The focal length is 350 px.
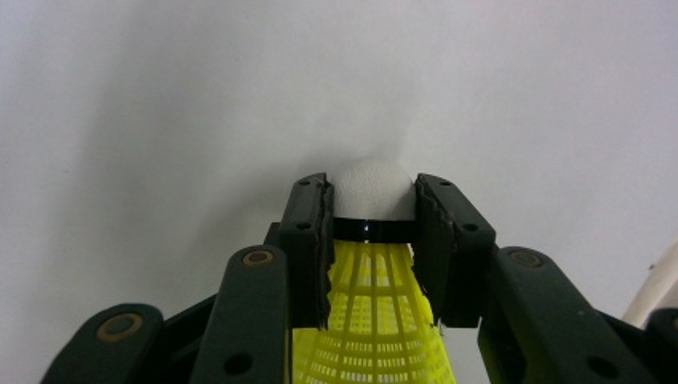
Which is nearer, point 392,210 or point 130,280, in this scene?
point 392,210

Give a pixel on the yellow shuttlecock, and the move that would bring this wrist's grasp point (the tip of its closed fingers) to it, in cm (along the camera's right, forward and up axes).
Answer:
(376,319), offset (0.0, -1.9, -2.8)

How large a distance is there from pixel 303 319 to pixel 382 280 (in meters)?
0.026

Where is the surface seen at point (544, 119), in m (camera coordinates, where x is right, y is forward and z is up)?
(0.080, 0.132, 0.028)

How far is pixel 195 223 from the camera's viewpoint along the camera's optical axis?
0.121 m

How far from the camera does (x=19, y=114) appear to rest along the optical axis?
0.105m

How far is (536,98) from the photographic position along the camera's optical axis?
0.130 metres

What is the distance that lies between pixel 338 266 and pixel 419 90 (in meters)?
0.069

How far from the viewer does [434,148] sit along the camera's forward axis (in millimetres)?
128

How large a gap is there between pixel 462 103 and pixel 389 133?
0.030 m

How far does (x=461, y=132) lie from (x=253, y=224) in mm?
84

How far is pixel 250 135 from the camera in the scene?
0.117 metres

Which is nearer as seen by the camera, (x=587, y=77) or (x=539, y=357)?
(x=539, y=357)

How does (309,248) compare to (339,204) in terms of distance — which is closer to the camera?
(309,248)

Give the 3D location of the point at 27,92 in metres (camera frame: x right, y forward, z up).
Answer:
(-0.094, 0.104, 0.030)

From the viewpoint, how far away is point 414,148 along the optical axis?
127 mm

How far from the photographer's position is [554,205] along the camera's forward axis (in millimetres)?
142

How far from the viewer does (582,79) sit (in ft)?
0.430
